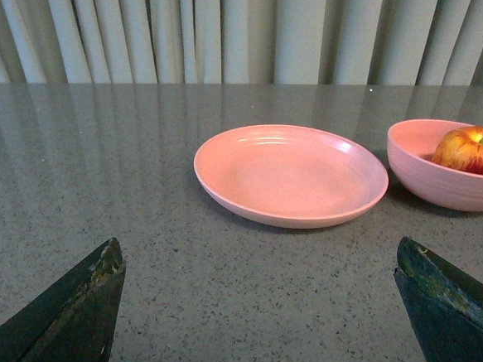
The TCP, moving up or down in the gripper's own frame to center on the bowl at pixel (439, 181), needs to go 8 centimetres down.
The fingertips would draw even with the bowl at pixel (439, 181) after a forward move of 16 centimetres.
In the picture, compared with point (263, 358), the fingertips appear higher.
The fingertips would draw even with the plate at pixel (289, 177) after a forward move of 23 centimetres.
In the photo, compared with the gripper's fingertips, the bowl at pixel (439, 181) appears higher.
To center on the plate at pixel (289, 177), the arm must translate right.
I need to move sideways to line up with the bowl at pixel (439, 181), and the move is 18 centimetres to the right.
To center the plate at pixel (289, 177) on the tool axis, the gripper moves 6 centimetres to the right and 11 centimetres down.
